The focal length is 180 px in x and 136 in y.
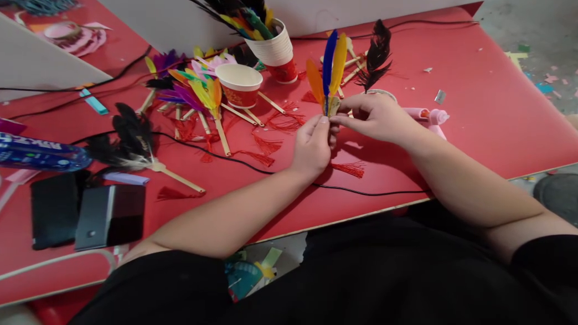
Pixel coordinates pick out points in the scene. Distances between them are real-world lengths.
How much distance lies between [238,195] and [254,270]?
0.947 m

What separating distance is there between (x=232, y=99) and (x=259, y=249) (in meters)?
1.010

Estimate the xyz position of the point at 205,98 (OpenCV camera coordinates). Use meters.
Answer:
(-0.166, -0.178, 0.439)

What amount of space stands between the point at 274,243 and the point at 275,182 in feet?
2.979

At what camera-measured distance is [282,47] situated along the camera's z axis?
0.331 meters

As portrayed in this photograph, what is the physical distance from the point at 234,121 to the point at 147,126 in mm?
169

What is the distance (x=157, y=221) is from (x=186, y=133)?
0.771ft

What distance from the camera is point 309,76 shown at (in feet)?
0.797

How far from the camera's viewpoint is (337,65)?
8.78 inches

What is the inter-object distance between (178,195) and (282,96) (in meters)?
0.343

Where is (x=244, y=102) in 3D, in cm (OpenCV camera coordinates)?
(-8.5, -16.1, 40.3)

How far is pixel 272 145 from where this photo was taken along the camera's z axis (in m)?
0.393

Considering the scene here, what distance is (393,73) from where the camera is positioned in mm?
361

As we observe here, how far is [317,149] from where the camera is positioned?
26.0 centimetres

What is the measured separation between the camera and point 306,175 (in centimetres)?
27.9

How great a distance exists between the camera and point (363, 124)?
9.58 inches

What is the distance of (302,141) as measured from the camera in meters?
0.278

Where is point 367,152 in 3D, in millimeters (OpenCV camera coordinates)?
(153, -27, 331)
